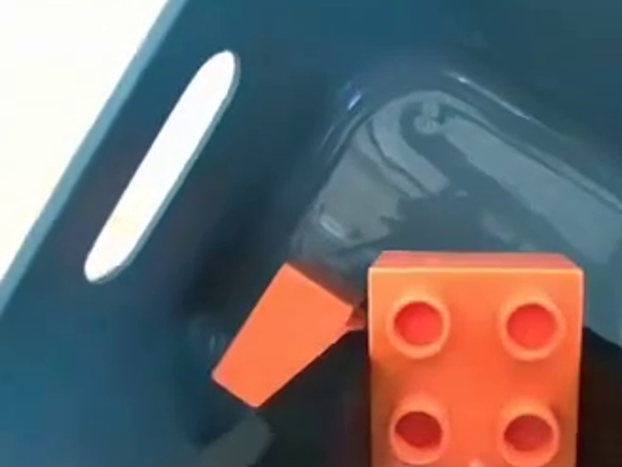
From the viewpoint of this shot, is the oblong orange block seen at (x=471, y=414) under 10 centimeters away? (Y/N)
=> Y
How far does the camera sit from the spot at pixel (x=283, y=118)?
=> From the lens, the spot at pixel (x=283, y=118) is about 14.7 centimeters away.
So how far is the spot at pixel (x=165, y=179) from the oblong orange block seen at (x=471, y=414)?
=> Measured in 3D, the distance from the spot at pixel (x=165, y=179) to the oblong orange block seen at (x=471, y=414) is 12.4 centimeters.
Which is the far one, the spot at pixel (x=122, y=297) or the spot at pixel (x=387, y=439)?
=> Of the spot at pixel (x=122, y=297) and the spot at pixel (x=387, y=439), the camera is farther from the spot at pixel (x=122, y=297).
